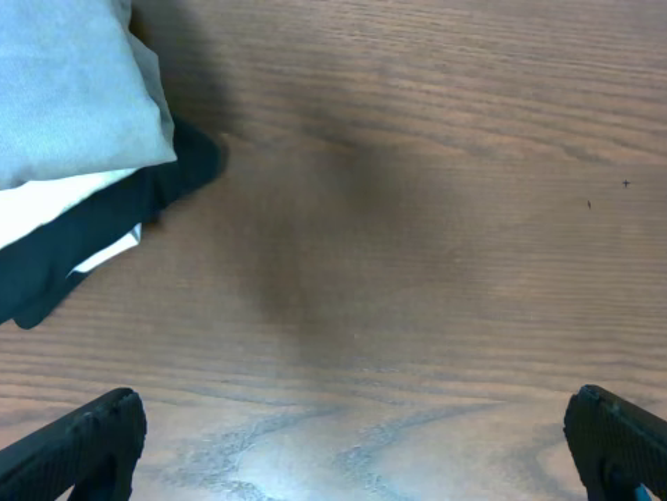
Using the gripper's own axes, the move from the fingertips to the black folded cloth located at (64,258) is 14.4 centimetres to the left, 2.8 centimetres down and 12.6 centimetres forward.
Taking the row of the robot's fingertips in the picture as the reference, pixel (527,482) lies below it.
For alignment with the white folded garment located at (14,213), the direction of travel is left.
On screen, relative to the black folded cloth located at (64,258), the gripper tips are lower.
